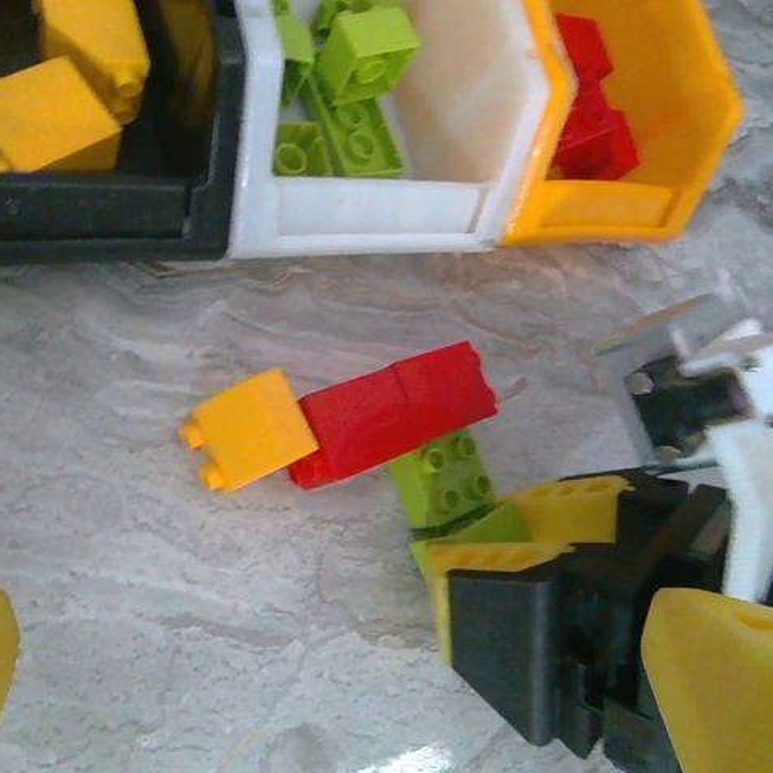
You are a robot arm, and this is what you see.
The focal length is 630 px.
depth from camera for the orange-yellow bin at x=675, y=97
~12.1 inches.
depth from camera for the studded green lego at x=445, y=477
~9.7 inches.
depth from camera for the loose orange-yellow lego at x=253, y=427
~8.1 inches.
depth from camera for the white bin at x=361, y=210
~9.3 inches.
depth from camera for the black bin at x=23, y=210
~7.4 inches.
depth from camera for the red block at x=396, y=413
~9.1 inches.
